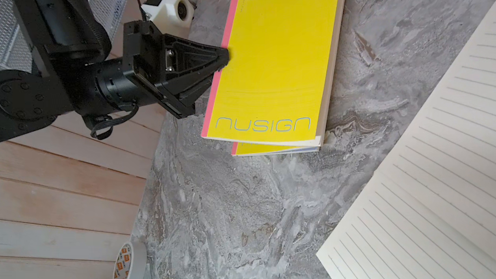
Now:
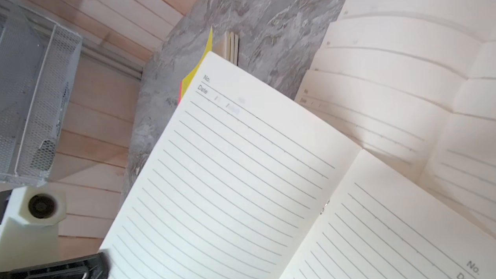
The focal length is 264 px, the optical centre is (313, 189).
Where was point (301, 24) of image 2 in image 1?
out of view
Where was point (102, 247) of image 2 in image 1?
moved
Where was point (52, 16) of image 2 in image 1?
out of view
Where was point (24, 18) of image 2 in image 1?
out of view
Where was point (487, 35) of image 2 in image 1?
out of view
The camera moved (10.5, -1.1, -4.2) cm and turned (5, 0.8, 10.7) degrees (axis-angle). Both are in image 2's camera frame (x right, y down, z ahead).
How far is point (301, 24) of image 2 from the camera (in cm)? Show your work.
In image 1: out of view, so can't triangulate
Estimated depth ≈ 30.0 cm
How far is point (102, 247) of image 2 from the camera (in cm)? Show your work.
In image 1: it moved, so can't triangulate
Estimated depth ≈ 20.3 cm
